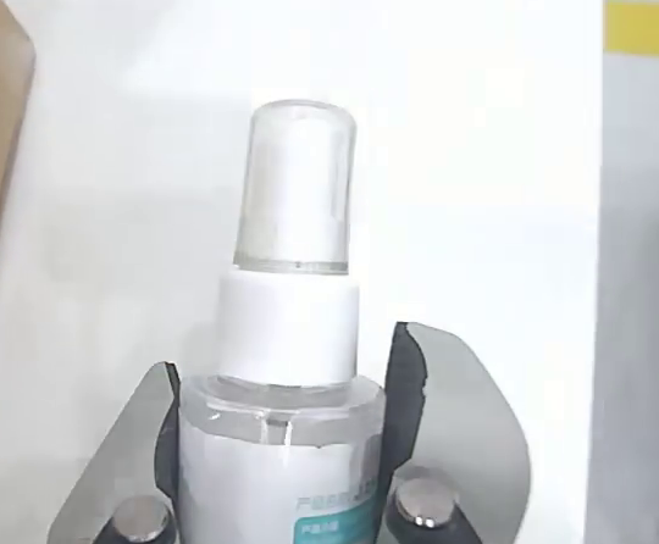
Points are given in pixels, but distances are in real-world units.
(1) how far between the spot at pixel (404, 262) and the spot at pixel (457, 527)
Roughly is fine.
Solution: 16 centimetres
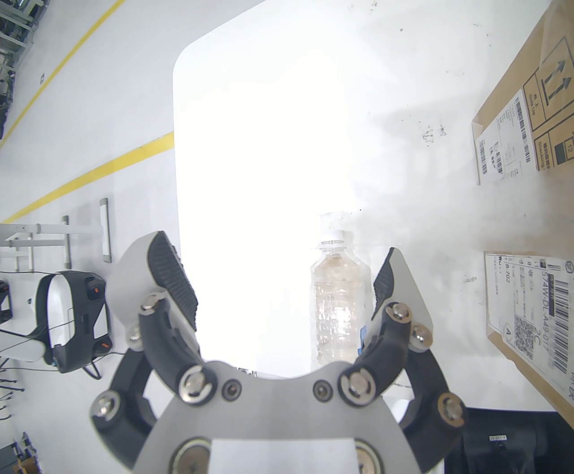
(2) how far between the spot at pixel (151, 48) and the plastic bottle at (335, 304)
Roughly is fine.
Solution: 195 centimetres
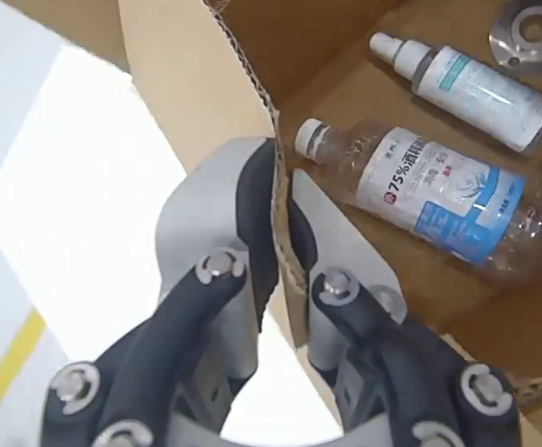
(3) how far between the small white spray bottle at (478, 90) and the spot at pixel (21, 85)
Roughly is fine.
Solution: 169 centimetres
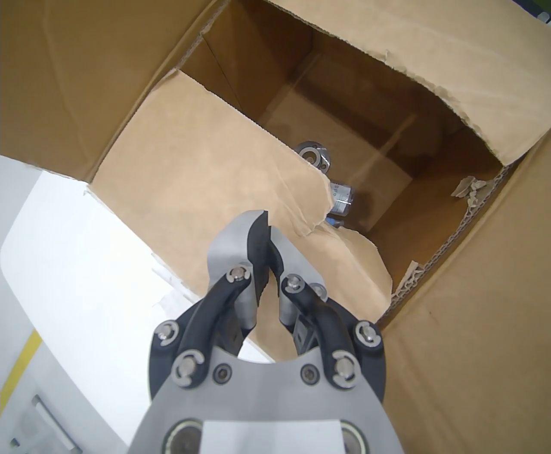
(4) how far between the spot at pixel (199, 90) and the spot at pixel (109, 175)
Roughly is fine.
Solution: 10 centimetres
